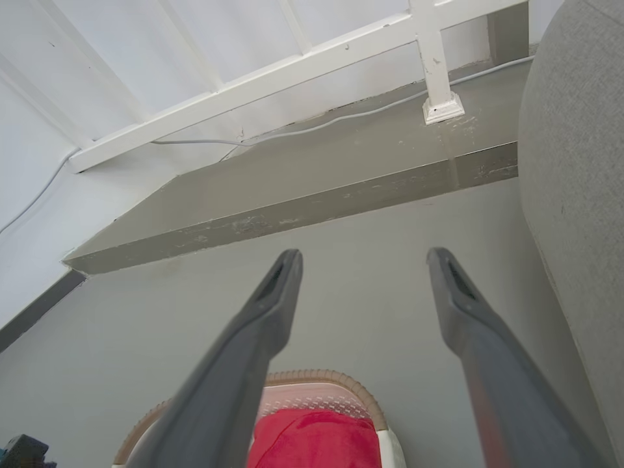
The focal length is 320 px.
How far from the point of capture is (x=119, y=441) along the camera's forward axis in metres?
0.54

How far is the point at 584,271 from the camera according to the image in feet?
0.63

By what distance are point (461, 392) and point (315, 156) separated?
52.0 centimetres

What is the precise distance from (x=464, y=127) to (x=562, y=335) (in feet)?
1.20

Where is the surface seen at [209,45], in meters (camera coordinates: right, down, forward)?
(-0.249, -0.463, 0.802)

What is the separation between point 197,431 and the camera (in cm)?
6.0

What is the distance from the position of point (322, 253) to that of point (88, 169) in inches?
26.08

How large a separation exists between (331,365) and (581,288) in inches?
13.07

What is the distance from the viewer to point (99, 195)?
0.90 meters

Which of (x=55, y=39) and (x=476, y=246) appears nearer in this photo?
(x=476, y=246)

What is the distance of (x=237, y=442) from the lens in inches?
2.54

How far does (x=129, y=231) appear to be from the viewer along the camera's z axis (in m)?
0.86

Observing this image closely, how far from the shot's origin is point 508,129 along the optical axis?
0.47 m

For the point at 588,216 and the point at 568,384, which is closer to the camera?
the point at 588,216

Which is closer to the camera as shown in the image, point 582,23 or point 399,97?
point 582,23

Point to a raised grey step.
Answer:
(327, 175)

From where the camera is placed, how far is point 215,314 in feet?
2.06

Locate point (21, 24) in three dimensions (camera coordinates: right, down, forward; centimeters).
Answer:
(-59.1, -42.7, 67.6)

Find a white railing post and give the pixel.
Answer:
(435, 71)
